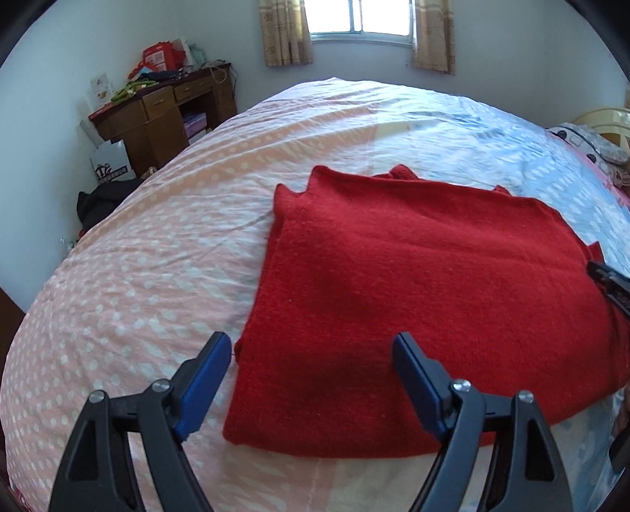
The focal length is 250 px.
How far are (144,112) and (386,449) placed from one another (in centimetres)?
170.0

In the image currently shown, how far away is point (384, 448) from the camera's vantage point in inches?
3.31

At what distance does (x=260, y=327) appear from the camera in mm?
137

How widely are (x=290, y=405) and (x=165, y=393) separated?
0.058 meters

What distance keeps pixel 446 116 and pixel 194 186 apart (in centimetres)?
69.4

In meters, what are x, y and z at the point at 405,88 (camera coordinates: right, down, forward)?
(0.437, -0.812, 0.944)

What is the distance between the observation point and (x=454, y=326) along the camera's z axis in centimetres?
13.2

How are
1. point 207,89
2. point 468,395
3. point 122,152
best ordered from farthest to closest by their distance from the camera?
point 207,89 → point 122,152 → point 468,395

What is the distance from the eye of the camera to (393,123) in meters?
0.462

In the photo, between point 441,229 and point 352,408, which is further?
point 441,229

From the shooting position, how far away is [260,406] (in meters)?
0.098

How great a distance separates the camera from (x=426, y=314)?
0.139 metres

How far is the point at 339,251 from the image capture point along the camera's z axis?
0.165 metres

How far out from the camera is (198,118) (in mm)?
1562

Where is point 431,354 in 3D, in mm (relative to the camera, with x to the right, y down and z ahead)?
(65, 54, 120)

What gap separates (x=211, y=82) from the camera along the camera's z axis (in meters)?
1.521

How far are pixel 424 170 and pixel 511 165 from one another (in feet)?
0.801

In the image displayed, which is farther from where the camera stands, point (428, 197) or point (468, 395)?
point (428, 197)

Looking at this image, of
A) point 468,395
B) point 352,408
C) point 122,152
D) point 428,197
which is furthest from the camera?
point 122,152

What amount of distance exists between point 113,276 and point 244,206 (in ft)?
0.543

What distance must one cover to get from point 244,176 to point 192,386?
277 mm

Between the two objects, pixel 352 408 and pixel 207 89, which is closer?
pixel 352 408

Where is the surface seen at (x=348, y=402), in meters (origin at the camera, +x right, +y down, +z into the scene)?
(0.016, 0.066, 0.098)
